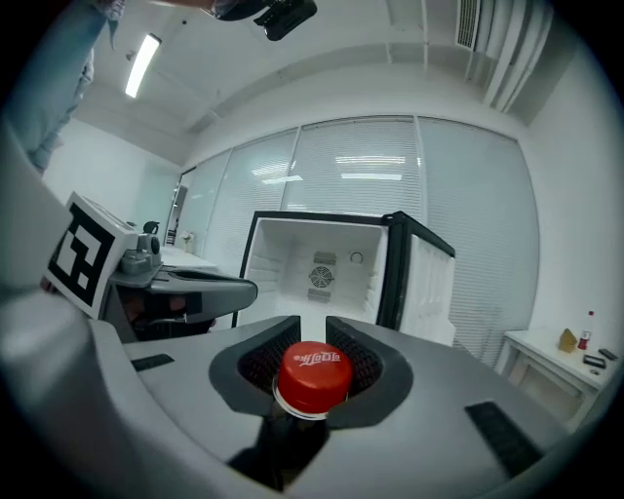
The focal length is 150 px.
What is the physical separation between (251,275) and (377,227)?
1.287 ft

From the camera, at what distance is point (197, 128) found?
237.0 cm

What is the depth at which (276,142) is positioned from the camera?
1426mm

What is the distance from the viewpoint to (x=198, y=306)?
3.97 inches

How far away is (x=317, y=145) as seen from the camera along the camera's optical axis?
1.222 m

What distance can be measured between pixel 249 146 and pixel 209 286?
2.093 m

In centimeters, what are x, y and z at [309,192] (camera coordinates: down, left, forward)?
(-39.8, 5.2, 117.1)

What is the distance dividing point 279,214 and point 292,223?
0.156ft

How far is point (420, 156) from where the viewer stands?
880mm

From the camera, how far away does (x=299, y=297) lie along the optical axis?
57.8 centimetres

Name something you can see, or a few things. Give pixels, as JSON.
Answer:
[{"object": "red cap", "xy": [315, 375]}]

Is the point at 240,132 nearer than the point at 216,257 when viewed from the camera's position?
No

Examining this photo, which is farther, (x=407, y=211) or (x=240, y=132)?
(x=240, y=132)

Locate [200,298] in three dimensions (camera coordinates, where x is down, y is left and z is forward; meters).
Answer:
(0.049, 0.099, 0.102)

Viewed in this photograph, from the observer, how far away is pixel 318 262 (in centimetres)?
58.7

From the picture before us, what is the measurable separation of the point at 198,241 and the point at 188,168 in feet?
6.528

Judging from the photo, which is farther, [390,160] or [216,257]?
[216,257]

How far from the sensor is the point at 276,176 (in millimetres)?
1331
